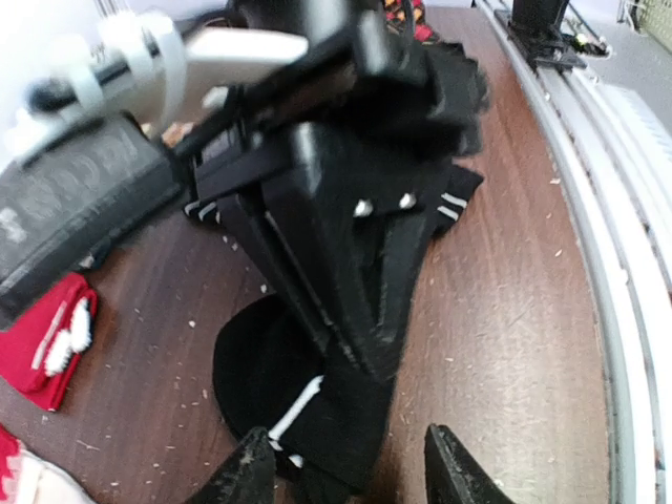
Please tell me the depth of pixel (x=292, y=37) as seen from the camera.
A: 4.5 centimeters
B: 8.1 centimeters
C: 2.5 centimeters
B: 8.1 centimeters
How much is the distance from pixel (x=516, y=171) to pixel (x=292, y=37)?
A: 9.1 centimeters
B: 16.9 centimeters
B: 16.9 centimeters
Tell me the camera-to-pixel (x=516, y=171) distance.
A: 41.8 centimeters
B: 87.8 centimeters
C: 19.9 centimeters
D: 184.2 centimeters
C: 19.9 centimeters
